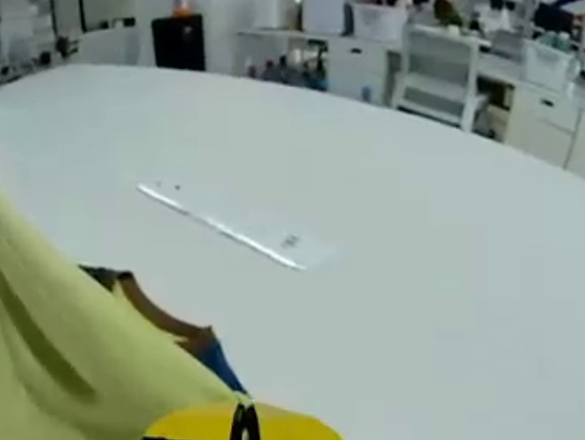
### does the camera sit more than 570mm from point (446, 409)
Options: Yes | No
No

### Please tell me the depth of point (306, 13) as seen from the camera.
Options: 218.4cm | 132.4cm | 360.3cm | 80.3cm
218.4cm

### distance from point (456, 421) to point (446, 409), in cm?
1.4cm

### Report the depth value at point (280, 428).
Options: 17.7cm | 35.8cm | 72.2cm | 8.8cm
8.8cm

